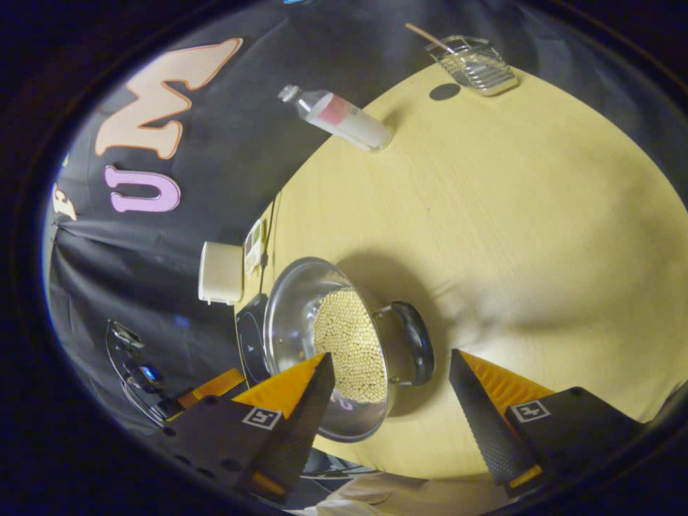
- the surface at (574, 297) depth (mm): 110
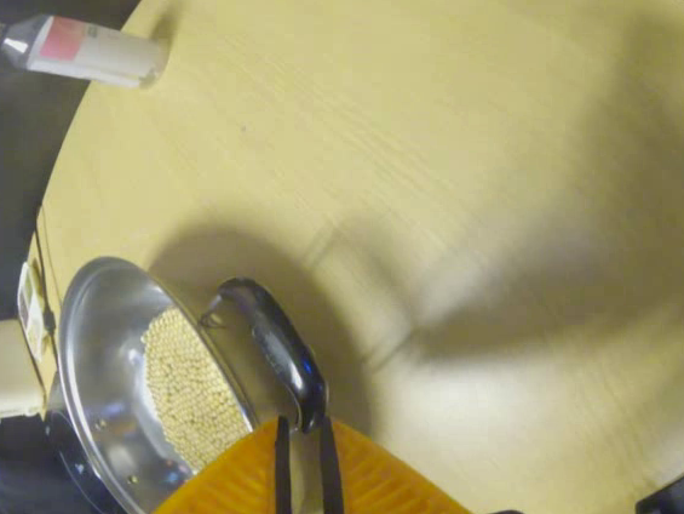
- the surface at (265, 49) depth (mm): 239
